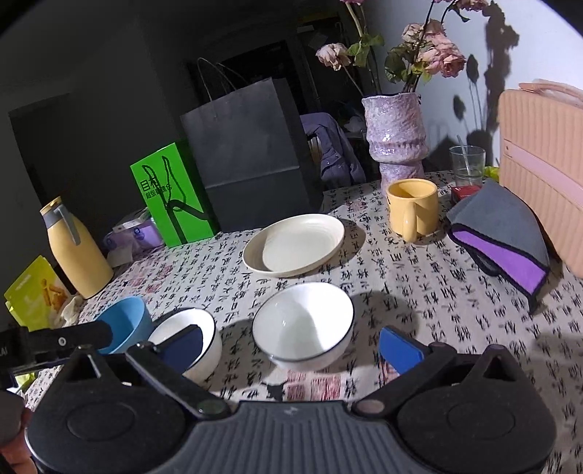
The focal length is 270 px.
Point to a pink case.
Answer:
[542, 163]

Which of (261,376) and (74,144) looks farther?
(74,144)

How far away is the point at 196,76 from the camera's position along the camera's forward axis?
3007 millimetres

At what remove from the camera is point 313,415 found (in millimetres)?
54

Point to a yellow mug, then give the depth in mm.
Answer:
(413, 204), 404 mm

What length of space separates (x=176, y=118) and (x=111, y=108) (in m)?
0.867

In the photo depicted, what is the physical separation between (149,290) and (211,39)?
461.9 cm

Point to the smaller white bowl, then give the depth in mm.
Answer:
[304, 324], 346 mm

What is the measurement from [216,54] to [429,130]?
4117 mm

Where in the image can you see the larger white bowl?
(204, 327)

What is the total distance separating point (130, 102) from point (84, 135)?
2.586 ft

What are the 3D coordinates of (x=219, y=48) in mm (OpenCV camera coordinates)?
(-1204, -3557, 3312)

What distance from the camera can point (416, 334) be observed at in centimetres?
29.8

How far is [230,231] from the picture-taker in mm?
700

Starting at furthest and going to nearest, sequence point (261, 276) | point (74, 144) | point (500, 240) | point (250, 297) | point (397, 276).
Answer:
point (74, 144)
point (261, 276)
point (250, 297)
point (397, 276)
point (500, 240)

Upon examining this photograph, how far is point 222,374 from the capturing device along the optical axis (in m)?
0.333

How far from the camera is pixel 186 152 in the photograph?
2.012ft

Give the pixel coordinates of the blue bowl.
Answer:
(127,320)

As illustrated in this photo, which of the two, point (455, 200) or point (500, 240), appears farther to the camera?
point (455, 200)

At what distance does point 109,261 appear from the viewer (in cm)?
77.2

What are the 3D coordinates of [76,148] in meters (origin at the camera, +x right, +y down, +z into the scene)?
(-2.731, -1.447, 2.373)

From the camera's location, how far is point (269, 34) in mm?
3191

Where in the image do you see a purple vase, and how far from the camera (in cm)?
(395,135), 48.4 cm
